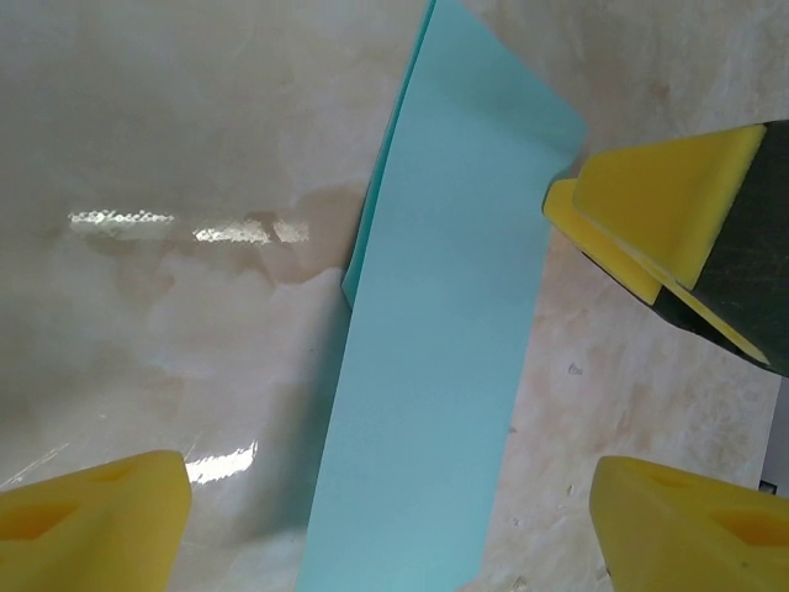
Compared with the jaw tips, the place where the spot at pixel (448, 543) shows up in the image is lower.
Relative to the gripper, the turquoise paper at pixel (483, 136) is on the right.
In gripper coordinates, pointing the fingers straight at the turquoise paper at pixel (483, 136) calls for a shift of 3 cm to the right and 5 cm up.
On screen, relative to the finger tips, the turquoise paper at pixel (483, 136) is higher.
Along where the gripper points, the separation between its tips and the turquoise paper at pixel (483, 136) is 11 cm.
